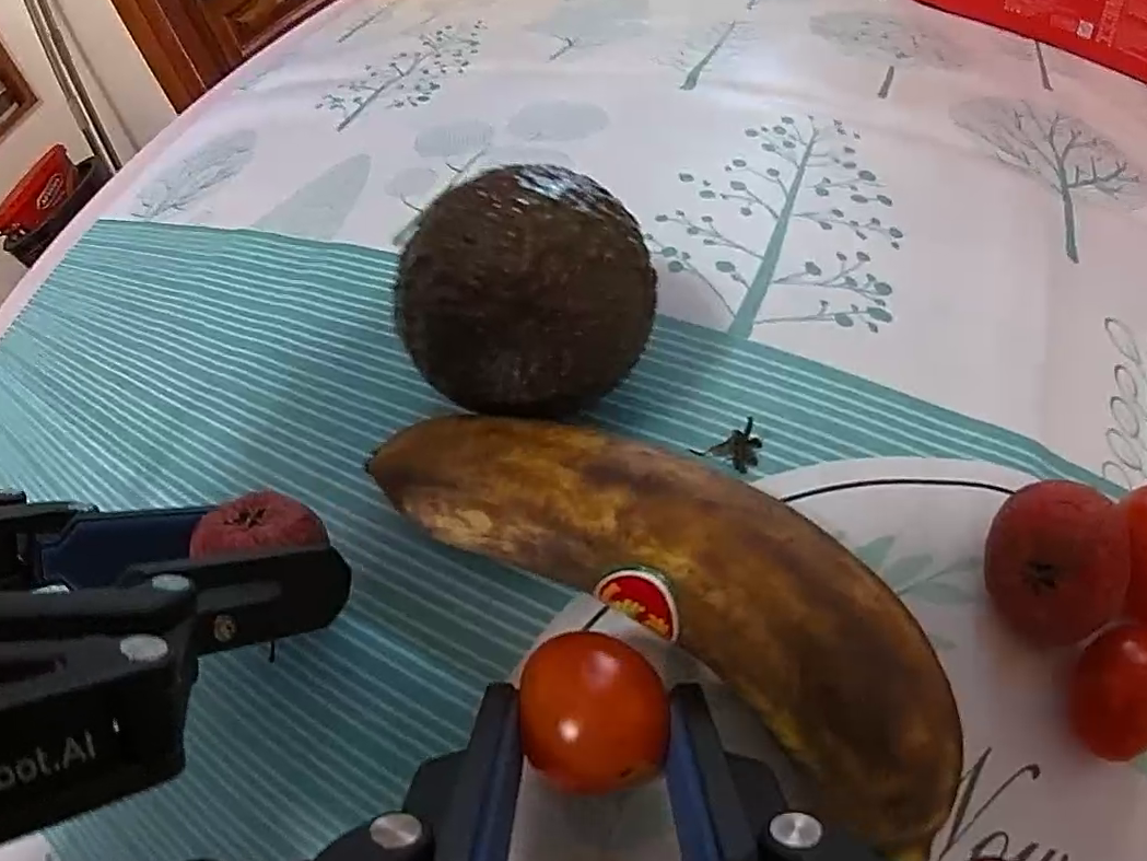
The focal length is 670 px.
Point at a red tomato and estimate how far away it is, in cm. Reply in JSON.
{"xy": [592, 706], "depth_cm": 10.9}
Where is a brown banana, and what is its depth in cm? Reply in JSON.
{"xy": [781, 607], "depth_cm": 10.7}
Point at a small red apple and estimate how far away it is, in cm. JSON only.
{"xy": [1060, 538], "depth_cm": 10.9}
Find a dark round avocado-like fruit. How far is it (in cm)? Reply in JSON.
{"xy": [525, 287], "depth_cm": 12.6}
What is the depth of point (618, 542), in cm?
11.9
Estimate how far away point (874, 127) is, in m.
0.21
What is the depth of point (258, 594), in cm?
11.6
